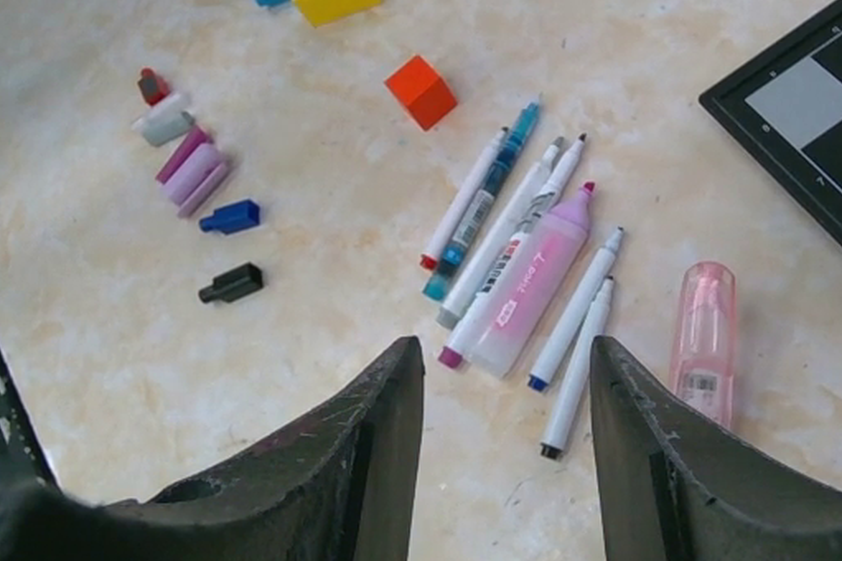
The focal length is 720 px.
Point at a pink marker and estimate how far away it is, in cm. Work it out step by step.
Location: (533, 292)
Edges: (479, 365), (587, 183)
Size in the image = √((587 − 479)² + (365 − 183)²) = 212 px
Actual size ≈ 10.0 cm
Distance = focal length × actual size ÷ size in the image = 720 × 10.0 ÷ 212 = 34.0 cm
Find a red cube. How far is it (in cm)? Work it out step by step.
Location: (421, 89)
Edges: (402, 67), (442, 116)
Size in the image = √((442 − 402)² + (116 − 67)²) = 63 px
Actual size ≈ 3.3 cm
Distance = focal length × actual size ÷ size in the image = 720 × 3.3 ÷ 63 = 37.7 cm
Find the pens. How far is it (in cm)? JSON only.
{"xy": [519, 251], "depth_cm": 33.8}
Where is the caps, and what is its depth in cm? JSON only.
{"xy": [190, 160], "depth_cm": 41.3}
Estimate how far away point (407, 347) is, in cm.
13.3
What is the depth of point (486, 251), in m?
0.344
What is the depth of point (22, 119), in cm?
51.1
